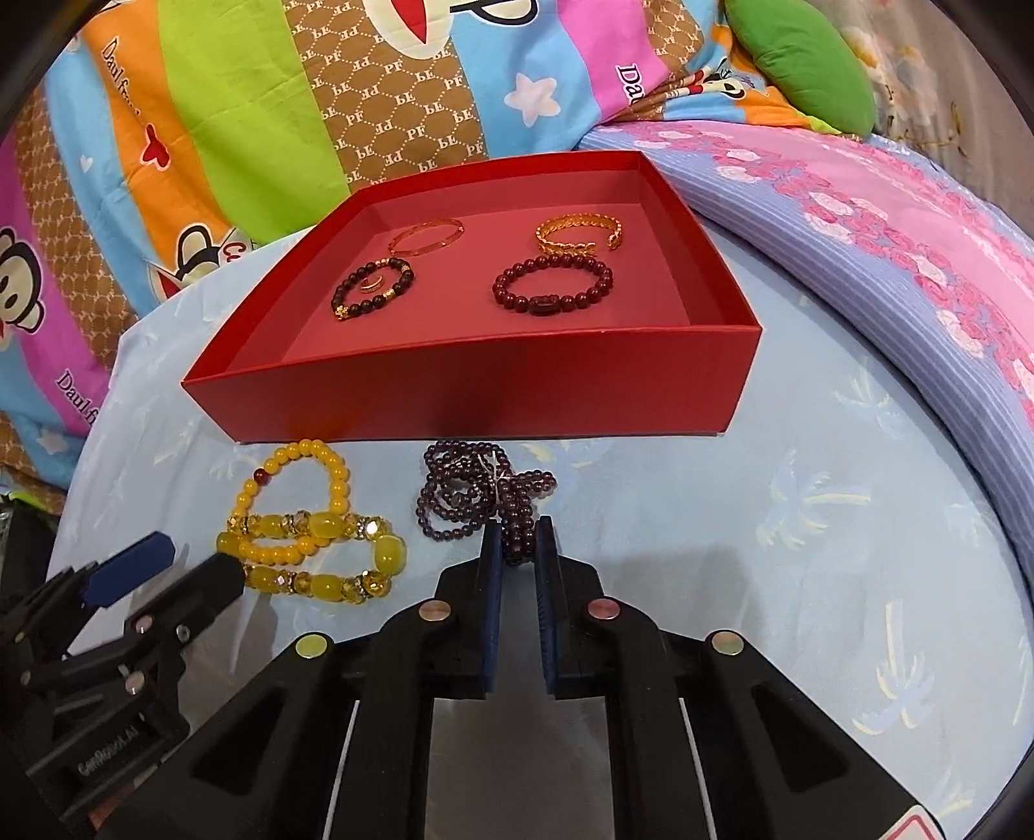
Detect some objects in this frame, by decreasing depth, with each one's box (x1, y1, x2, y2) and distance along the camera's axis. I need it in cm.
- gold bracelet: [536, 213, 622, 257], 23.3 cm
- black bead bracelet: [331, 257, 415, 320], 22.5 cm
- black bead bracelet: [415, 441, 556, 565], 14.0 cm
- red box: [183, 152, 761, 443], 10.7 cm

